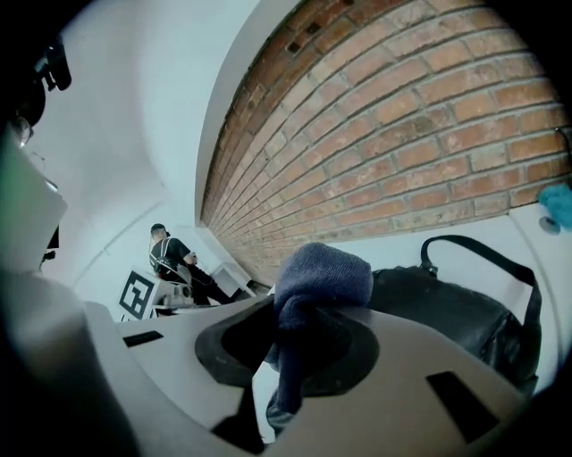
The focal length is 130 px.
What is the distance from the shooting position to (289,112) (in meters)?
0.339

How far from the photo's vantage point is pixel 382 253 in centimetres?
36.2

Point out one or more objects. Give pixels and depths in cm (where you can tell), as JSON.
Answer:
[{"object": "backpack", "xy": [447, 312]}, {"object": "person", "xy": [170, 252]}, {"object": "cloth", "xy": [321, 277], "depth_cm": 8.7}]

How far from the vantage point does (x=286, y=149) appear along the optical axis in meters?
0.433

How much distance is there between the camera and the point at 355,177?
0.355 meters

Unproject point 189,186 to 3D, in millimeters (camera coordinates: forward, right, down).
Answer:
(898, -769, -349)

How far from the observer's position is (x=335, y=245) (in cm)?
55.5

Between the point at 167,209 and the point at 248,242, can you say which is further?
the point at 167,209

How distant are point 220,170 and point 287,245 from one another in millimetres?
645

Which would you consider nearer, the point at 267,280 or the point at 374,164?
the point at 374,164

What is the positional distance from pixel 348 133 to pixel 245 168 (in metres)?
0.500

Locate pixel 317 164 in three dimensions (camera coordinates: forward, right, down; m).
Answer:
(0.403, 0.100, -0.212)

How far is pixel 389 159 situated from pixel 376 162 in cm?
3.3

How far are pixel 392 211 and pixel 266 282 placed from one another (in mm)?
1797

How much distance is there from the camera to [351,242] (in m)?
0.498

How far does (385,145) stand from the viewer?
0.256 m

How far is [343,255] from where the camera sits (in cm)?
9.6

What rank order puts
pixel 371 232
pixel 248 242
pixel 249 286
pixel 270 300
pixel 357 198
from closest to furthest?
pixel 270 300 → pixel 357 198 → pixel 371 232 → pixel 248 242 → pixel 249 286
